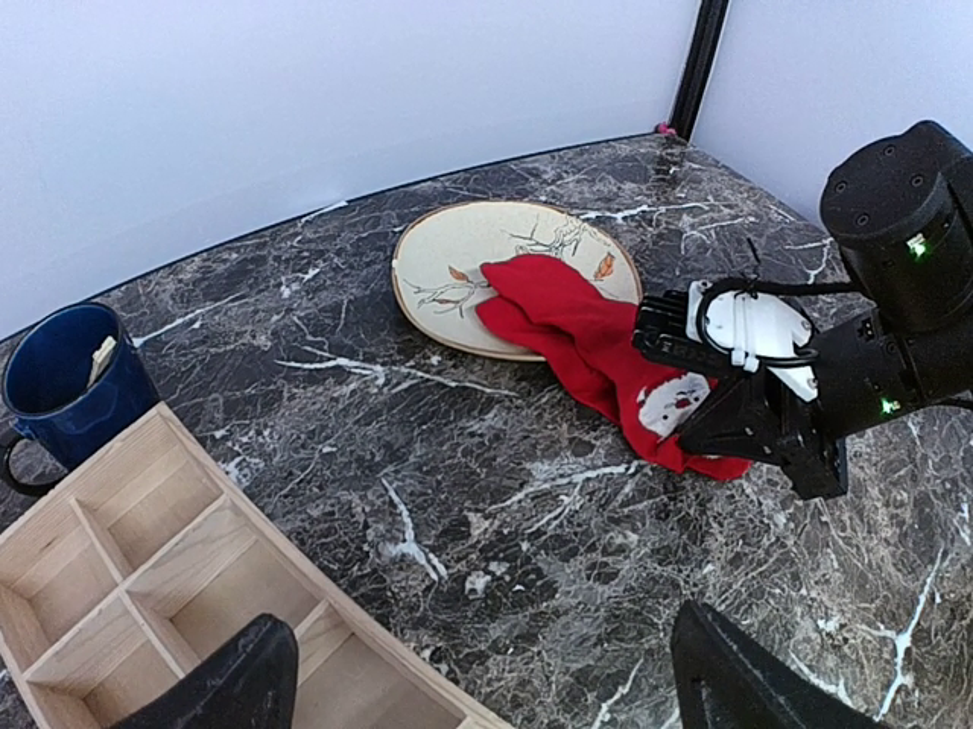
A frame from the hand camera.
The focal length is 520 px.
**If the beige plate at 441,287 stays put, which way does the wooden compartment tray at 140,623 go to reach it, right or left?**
right

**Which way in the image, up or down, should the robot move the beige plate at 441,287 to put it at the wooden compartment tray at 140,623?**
down

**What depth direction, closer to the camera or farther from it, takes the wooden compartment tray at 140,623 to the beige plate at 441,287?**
farther

